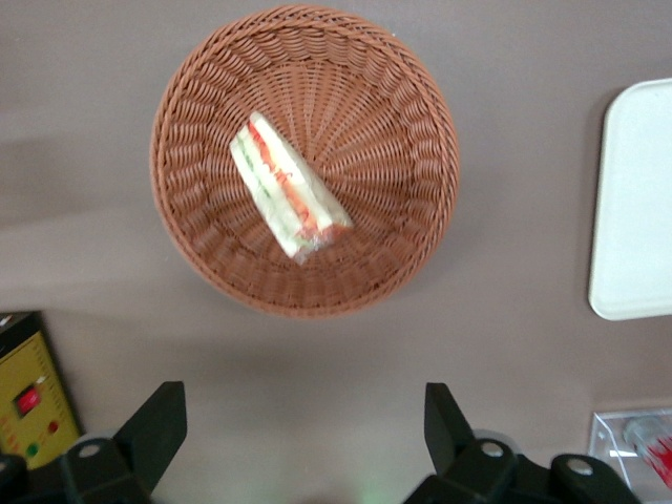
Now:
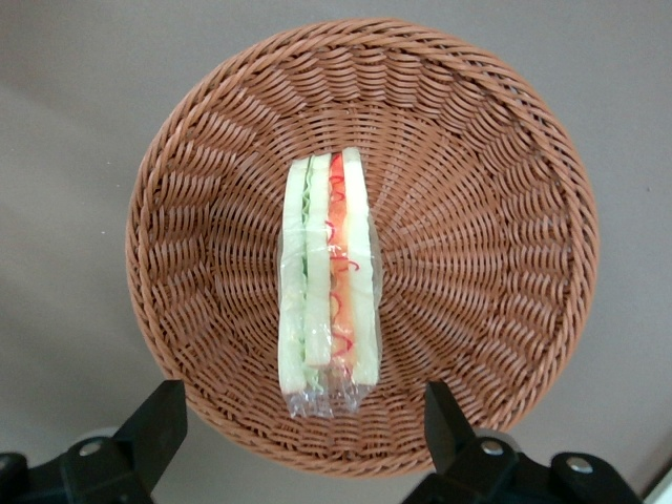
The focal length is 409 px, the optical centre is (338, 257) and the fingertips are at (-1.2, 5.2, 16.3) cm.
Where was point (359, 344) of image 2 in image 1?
[312, 210]
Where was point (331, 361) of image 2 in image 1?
[303, 226]
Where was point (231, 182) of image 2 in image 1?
[208, 180]
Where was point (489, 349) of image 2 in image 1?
[412, 206]
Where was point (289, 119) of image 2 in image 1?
[212, 121]
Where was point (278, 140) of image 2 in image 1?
[215, 137]
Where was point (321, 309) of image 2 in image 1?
[285, 205]
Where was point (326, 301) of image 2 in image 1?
[286, 202]
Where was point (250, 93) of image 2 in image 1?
[180, 124]
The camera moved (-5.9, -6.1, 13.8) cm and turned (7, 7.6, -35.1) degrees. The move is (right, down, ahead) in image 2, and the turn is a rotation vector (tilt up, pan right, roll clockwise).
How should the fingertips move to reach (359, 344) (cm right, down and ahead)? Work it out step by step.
Match in image 1: (312, 210)
Lens distortion: small
With the camera's turn undone = (312, 210) rotated by (-7, -7.6, 35.1) degrees = (278, 234)
Parallax in y = 234 - 344 = -110 px
Pixels from centre = 234 - 257 = -23 px
Depth = (focal length · move down - pixels from centre · move ahead) / parallax = (409 · (-6.1) - (-23) · 13.8) / (-110) = (-2494.9 - (-317.4)) / (-110) = -2177.5 / (-110) = 19.8 cm
Right of the camera = (x - centre x) · depth / focal length = (359 - 338) · 19.8 / 409 = 1.0 cm
Down from the camera = (y - centre y) · depth / focal length = (344 - 257) · 19.8 / 409 = 4.2 cm
Offset = (right, down, depth) - fingertips = (1.0, 4.2, 19.8) - (-1.2, 5.2, 16.3) = (2.2, -1.0, 3.5) cm
Between the fingers? no
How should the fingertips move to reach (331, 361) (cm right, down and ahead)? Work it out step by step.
Match in image 1: (303, 226)
Lens distortion: small
With the camera's turn undone = (303, 226) rotated by (-7, -7.6, 35.1) degrees = (261, 242)
Parallax in y = 242 - 361 = -119 px
Pixels from centre = 242 - 257 = -15 px
Depth = (focal length · move down - pixels from centre · move ahead) / parallax = (409 · (-6.1) - (-15) · 13.8) / (-119) = (-2494.9 - (-207)) / (-119) = -2287.9 / (-119) = 19.2 cm
Right of the camera = (x - centre x) · depth / focal length = (331 - 338) · 19.2 / 409 = -0.3 cm
Down from the camera = (y - centre y) · depth / focal length = (361 - 257) · 19.2 / 409 = 4.9 cm
Offset = (right, down, depth) - fingertips = (-0.3, 4.9, 19.2) - (-1.2, 5.2, 16.3) = (0.9, -0.3, 2.9) cm
Between the fingers? no
